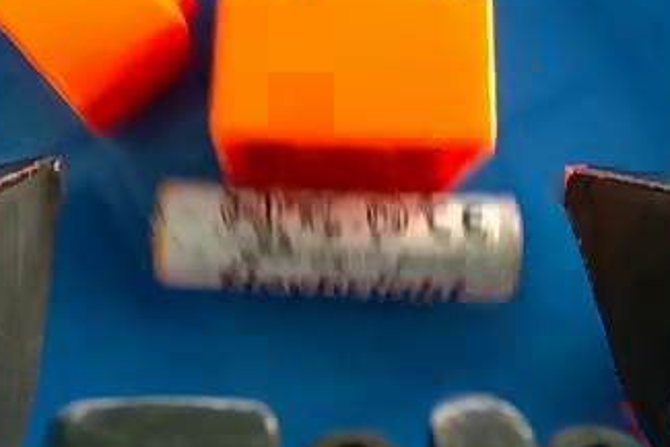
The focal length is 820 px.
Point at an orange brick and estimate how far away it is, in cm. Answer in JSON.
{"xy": [355, 66], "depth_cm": 9.8}
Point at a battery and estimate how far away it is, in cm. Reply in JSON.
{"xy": [335, 244], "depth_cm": 10.8}
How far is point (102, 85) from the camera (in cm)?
11.1
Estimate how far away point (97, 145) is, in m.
0.125
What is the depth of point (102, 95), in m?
0.113
